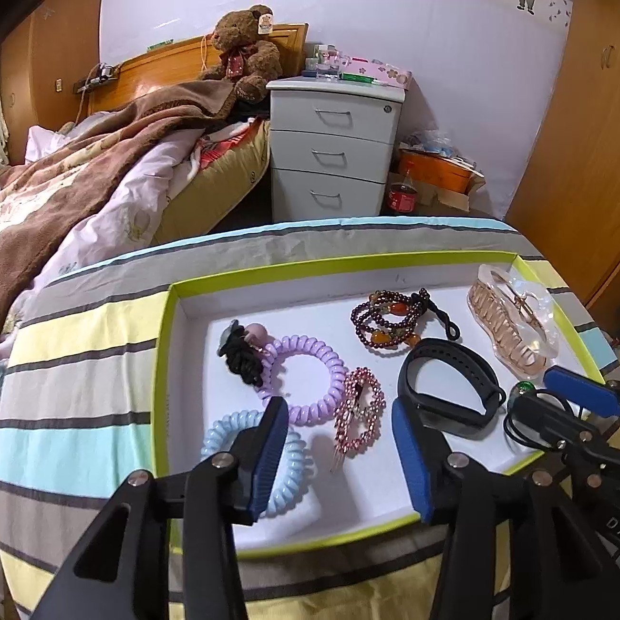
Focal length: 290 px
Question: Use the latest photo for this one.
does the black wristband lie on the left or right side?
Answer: right

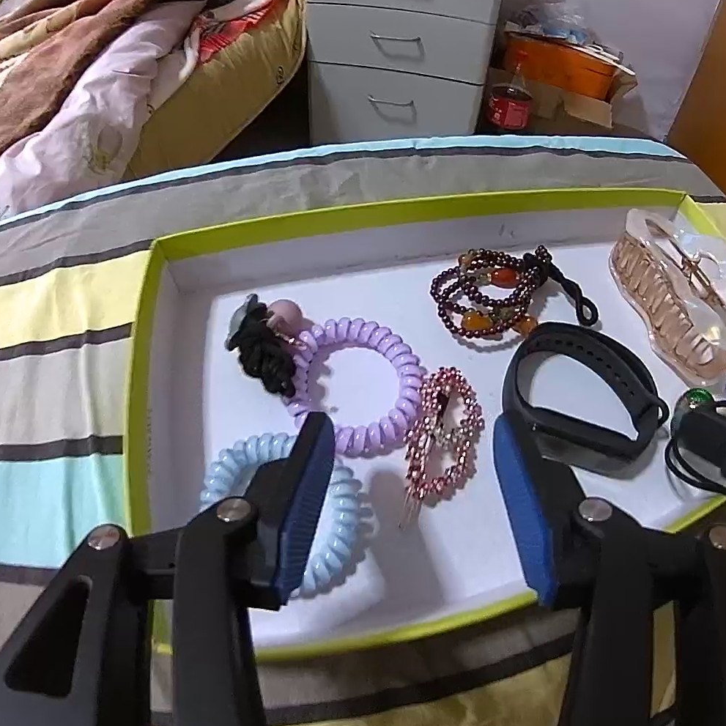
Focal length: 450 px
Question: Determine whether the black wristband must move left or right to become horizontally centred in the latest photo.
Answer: left

